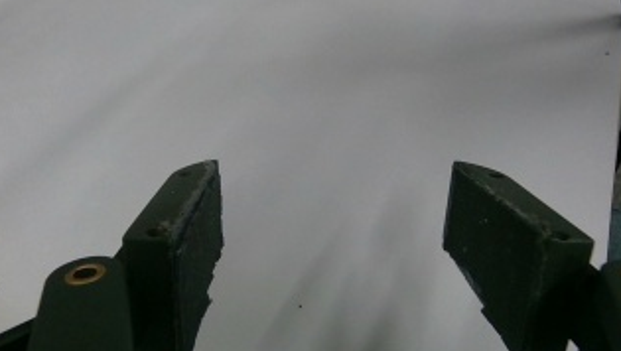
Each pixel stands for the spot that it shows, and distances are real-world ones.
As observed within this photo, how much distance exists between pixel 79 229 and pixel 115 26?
12.8 centimetres

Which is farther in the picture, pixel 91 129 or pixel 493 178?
pixel 91 129

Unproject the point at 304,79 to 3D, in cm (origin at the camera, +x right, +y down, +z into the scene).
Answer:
(-0.3, -4.5, 20.0)

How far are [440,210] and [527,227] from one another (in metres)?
0.084

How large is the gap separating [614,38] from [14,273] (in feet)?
0.925

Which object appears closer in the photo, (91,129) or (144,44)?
(91,129)

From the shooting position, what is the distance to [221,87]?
0.650ft

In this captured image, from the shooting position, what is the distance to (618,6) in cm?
23.1

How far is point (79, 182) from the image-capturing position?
167 millimetres

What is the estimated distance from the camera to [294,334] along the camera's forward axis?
0.132m

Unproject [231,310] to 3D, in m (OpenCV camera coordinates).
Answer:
(-0.025, 0.043, 0.136)

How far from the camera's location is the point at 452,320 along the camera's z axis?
13.4 centimetres

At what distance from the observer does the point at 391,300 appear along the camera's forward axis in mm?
138

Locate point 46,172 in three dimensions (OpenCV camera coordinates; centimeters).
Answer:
(-10.7, -0.1, 17.0)

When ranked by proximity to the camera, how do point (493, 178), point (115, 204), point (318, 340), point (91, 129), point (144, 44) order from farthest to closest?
point (144, 44) > point (91, 129) > point (115, 204) > point (318, 340) > point (493, 178)

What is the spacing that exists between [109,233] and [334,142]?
93 mm

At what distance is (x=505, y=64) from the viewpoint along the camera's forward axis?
20.5cm

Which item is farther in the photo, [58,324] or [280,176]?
[280,176]

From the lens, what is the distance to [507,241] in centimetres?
7.9

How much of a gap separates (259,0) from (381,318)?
0.609 ft

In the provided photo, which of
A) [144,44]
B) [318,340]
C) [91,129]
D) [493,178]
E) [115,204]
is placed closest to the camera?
[493,178]

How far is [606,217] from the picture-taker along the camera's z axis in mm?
155

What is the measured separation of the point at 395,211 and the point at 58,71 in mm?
176
